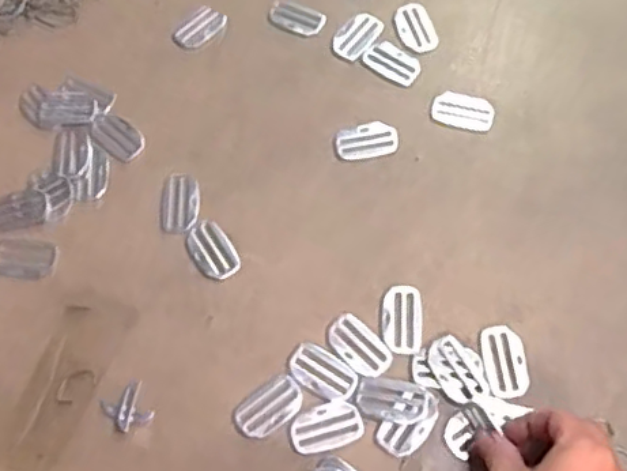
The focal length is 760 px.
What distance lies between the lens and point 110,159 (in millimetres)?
564

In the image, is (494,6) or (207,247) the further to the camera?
(494,6)

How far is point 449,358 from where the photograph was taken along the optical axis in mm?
497

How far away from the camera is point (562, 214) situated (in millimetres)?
542

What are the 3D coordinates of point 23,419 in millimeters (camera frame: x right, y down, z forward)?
(-190, 121, 491)

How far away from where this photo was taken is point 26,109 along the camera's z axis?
0.59m

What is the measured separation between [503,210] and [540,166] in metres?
0.05

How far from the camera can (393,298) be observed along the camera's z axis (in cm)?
51.7

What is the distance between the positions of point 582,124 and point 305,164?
0.686 ft

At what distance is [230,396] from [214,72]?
25.8 cm

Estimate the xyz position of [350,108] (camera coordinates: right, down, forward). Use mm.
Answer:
(28, -97, 581)

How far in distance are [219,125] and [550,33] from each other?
271mm

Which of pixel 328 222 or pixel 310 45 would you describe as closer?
pixel 328 222

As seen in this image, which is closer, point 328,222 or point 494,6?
point 328,222

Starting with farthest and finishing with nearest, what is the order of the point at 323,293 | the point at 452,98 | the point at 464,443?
the point at 452,98
the point at 323,293
the point at 464,443

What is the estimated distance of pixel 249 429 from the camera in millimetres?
485

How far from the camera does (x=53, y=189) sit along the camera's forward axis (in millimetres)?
552

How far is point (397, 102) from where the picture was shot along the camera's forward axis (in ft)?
1.91

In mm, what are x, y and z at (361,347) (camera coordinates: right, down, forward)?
(32, 75, 505)

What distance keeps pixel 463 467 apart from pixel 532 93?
28.6 cm

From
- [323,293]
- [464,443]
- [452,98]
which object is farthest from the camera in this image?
[452,98]

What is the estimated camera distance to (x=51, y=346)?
508mm
